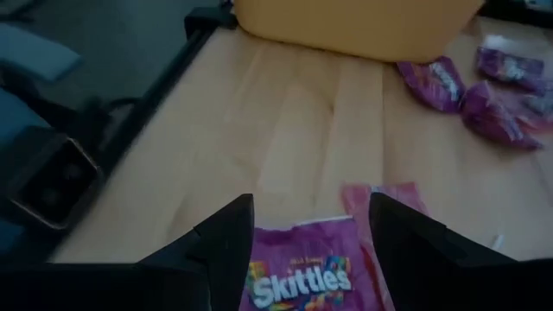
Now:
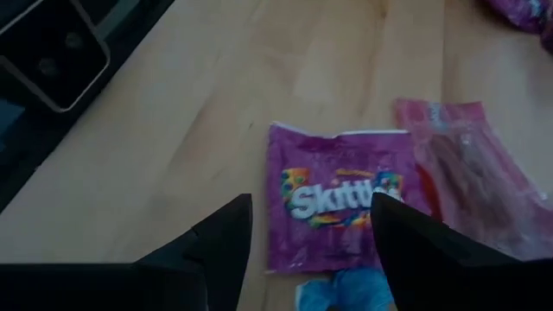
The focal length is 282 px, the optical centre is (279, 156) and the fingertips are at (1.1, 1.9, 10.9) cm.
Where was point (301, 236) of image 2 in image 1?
out of view
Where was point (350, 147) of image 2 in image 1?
[303, 236]
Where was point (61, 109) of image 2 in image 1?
[59, 227]
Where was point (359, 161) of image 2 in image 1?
[311, 249]
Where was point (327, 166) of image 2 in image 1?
[283, 256]
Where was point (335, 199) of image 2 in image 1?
[289, 287]
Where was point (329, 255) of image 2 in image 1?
out of view
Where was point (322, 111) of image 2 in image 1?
[281, 202]
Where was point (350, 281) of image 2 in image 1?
out of view
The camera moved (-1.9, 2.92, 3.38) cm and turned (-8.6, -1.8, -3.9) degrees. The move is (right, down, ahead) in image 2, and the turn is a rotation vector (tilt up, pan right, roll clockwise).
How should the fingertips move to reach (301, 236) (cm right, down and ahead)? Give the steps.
Match in image 1: out of view, so can't triangulate
Depth ≈ 12.4 cm
Right of the camera = (x - centre x) × depth / focal length = (301 - 279) × 12.4 / 282 = 1.0 cm
Down from the camera = (y - centre y) × depth / focal length = (236 - 156) × 12.4 / 282 = 3.5 cm
Offset = (right, down, depth) - fingertips = (1.0, 3.5, 12.4) - (1.1, 1.9, 10.9) = (-0.1, 1.6, 1.5) cm
Between the fingers? no
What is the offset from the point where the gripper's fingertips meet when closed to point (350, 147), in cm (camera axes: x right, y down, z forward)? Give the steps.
Match in image 1: (303, 236)
Lens distortion: small
Corrected for the turn = (303, 236) rotated by (8.6, 1.8, 3.9) degrees = (307, 194)
Shift in y = 194 - 147 = 47 px
Pixels from centre = 194 - 156 = 38 px
Depth = (focal length × move down - pixels from centre × move ahead) / shift = (282 × 2.92 - 38 × 3.38) / 47 = (823.44 - 128.44) / 47 = 695 / 47 = 14.8 cm
Right of the camera = (x - centre x) × depth / focal length = (350 - 279) × 14.8 / 282 = 3.7 cm
Down from the camera = (y - centre y) × depth / focal length = (147 - 156) × 14.8 / 282 = -0.5 cm
Offset = (right, down, depth) - fingertips = (3.7, -0.5, 14.8) - (1.1, 1.9, 10.9) = (2.6, -2.4, 3.9) cm
Between the fingers? no
